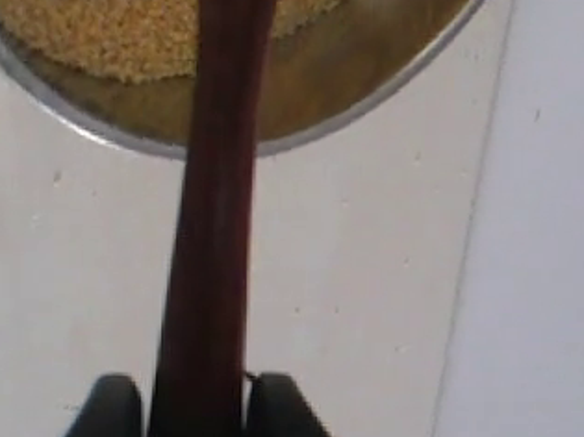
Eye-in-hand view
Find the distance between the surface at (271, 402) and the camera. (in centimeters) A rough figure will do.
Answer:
11 centimeters, roughly.
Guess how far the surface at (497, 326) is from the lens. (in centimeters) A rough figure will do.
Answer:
Maybe 37 centimeters.
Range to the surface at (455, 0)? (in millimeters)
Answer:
It's 185 millimeters away.
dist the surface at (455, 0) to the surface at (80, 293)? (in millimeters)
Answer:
About 122 millimeters.
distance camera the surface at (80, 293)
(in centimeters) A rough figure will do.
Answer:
Approximately 24 centimeters.
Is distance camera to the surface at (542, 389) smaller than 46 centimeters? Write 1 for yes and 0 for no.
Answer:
1
